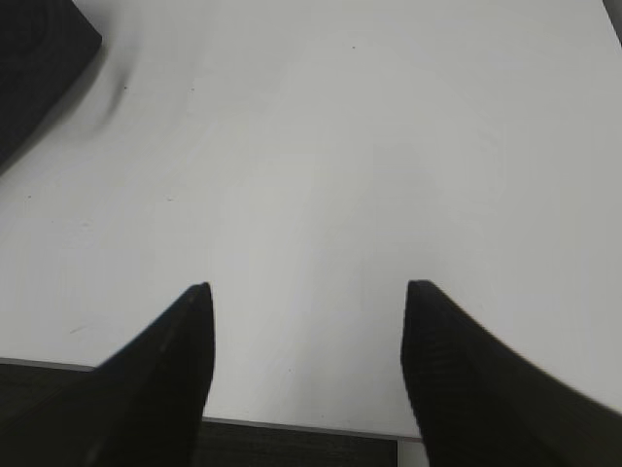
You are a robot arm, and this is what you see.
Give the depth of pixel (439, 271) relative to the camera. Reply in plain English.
Measured from the camera, pixel (439, 271) is 0.370 meters away.
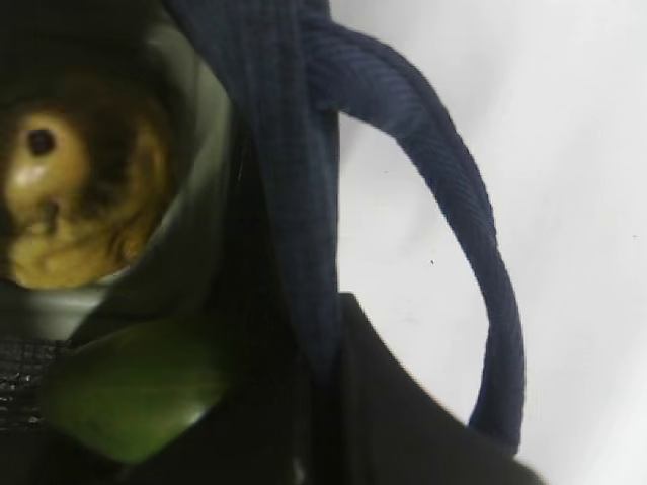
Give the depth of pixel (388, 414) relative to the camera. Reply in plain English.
Measured from the camera, pixel (388, 414) is 0.072 meters away.
